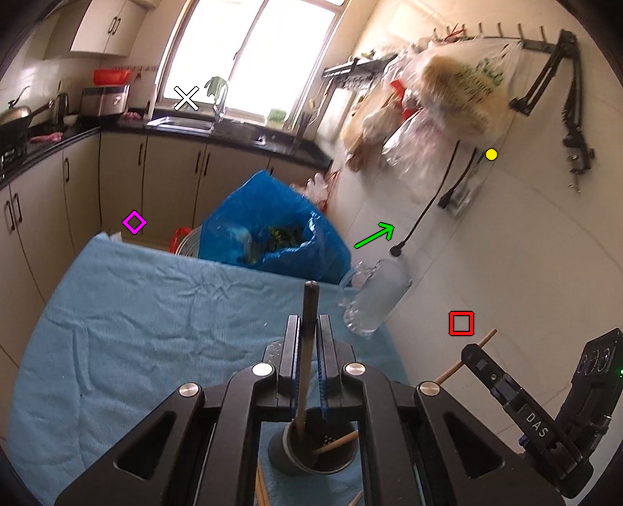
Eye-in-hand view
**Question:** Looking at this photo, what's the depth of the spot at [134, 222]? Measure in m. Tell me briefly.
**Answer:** 1.259 m or so.

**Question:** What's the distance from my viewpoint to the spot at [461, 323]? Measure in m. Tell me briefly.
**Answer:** 0.448 m, roughly.

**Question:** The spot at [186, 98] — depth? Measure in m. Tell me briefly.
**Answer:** I'd say 1.366 m.

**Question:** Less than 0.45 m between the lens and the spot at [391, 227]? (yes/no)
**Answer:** no

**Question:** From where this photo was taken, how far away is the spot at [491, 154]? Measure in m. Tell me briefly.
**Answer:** 0.401 m or so.

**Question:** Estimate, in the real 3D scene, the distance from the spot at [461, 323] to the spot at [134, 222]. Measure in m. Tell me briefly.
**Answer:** Roughly 1.746 m in a straight line.

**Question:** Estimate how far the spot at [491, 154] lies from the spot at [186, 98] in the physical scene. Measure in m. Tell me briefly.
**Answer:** Around 1.973 m, point to point.

